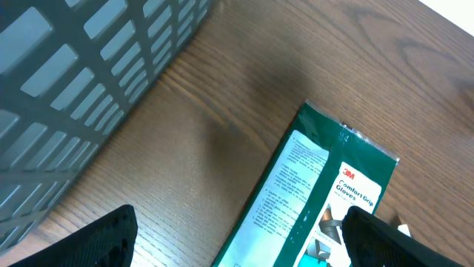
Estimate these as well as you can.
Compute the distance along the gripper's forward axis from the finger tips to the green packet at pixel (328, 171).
6.4 in
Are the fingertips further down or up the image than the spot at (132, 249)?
up
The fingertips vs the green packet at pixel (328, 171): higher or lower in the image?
lower
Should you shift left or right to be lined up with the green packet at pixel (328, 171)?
right
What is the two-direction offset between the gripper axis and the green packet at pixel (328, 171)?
right 4.2 in and down 3.6 in
